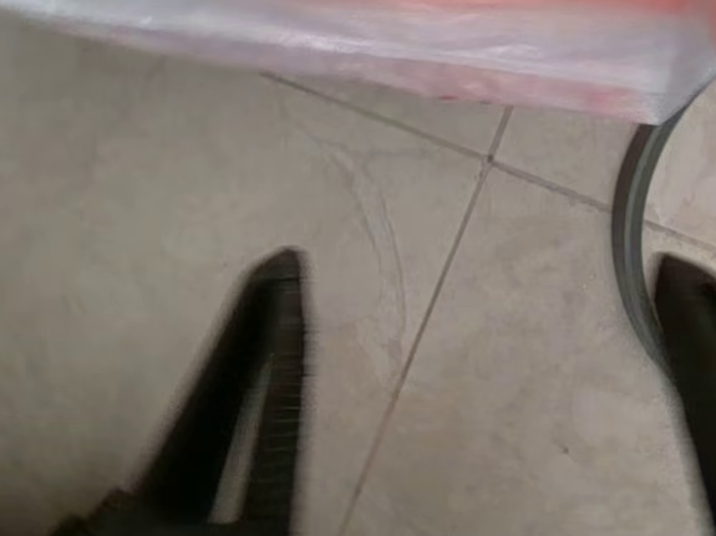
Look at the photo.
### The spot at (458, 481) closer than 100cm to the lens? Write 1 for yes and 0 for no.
1

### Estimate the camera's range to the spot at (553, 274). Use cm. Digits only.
46.1

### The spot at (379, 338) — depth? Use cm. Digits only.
48.2

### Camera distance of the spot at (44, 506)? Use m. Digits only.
0.526

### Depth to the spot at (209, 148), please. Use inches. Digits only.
18.5

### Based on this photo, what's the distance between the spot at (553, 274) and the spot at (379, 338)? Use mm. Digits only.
111

